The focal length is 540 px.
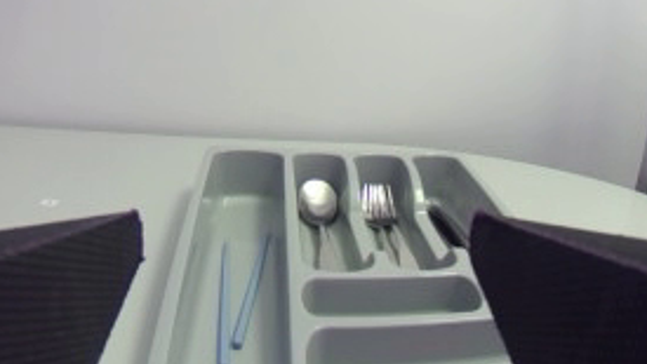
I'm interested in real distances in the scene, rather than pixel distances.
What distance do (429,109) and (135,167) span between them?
45.5 cm

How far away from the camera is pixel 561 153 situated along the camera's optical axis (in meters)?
0.892

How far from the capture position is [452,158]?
592 millimetres

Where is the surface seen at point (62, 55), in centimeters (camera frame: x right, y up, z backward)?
(-40.4, 18.4, -73.9)

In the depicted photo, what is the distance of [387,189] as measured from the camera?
59.2 cm

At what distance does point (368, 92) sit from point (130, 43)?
1.215 feet

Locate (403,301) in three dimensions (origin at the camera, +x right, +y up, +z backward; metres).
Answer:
(0.059, -0.090, -0.388)

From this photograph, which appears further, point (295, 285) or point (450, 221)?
point (450, 221)

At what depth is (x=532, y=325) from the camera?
3.22 inches

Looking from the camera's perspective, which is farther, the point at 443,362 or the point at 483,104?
the point at 483,104

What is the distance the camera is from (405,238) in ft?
1.692

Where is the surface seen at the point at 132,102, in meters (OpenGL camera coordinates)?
(-0.293, 0.117, -0.779)

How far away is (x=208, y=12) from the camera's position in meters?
0.739

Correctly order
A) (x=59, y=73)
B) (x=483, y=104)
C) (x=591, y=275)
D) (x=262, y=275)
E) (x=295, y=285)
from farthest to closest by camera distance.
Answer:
(x=483, y=104)
(x=59, y=73)
(x=262, y=275)
(x=295, y=285)
(x=591, y=275)

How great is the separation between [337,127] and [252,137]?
132 mm

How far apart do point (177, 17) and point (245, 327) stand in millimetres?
521

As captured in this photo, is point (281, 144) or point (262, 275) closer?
point (262, 275)

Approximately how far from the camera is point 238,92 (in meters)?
0.790

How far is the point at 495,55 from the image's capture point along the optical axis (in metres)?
0.808

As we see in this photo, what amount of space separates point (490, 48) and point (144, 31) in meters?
0.538

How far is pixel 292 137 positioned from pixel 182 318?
0.507 meters

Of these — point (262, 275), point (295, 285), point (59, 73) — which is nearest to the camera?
point (295, 285)

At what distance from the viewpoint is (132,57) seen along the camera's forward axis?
75.2 centimetres
